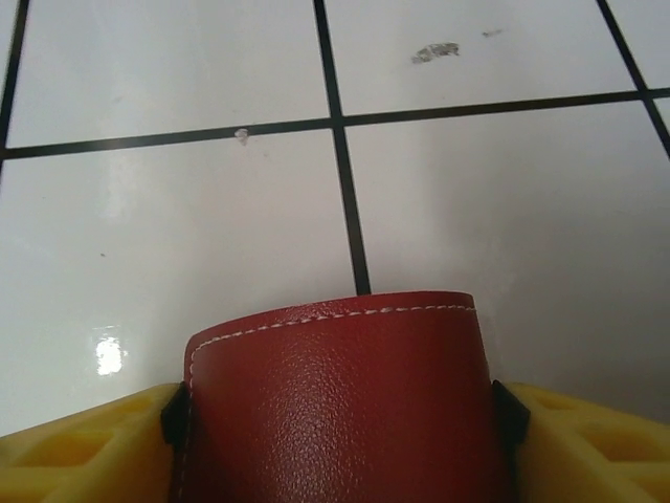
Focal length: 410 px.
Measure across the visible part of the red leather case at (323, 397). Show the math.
Physical span ≈ 6.1 cm
Edges: (192, 397), (491, 397)
Apparent span = 491 − 192 = 299 px
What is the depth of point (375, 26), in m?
0.138
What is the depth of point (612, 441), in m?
0.070
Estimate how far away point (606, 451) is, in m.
0.070
